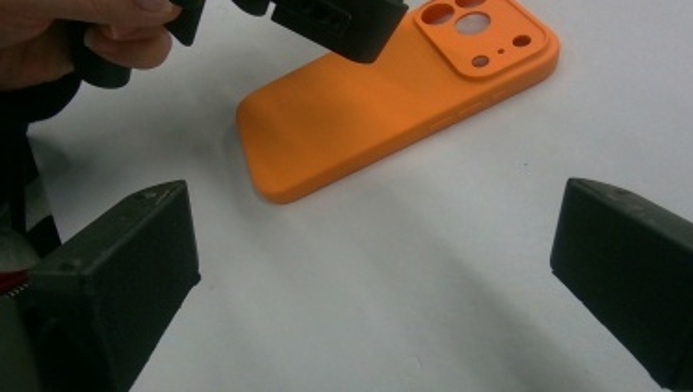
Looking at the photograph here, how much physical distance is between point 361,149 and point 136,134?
0.160 metres

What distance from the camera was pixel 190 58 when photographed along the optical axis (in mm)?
282

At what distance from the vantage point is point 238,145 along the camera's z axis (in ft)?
0.726

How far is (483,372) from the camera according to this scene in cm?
12.8

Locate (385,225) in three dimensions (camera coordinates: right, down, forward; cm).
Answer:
(1.6, 1.2, 16.8)

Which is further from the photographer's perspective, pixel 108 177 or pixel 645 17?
pixel 108 177

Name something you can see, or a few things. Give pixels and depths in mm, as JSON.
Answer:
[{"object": "case", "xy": [389, 99], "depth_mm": 189}]

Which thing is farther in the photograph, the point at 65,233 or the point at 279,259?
the point at 65,233

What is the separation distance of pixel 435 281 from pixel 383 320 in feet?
0.079

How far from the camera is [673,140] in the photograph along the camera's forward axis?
0.492 feet

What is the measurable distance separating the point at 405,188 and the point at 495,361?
7.6 cm

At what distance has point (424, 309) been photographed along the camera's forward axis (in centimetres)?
14.5

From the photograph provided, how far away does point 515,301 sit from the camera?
137 mm

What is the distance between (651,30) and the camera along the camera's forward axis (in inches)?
7.05

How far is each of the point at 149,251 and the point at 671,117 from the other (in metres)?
0.184

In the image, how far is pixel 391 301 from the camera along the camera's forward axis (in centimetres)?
15.0

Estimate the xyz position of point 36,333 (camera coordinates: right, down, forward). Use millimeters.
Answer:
(-44, 19, 56)

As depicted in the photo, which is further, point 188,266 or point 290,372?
point 290,372
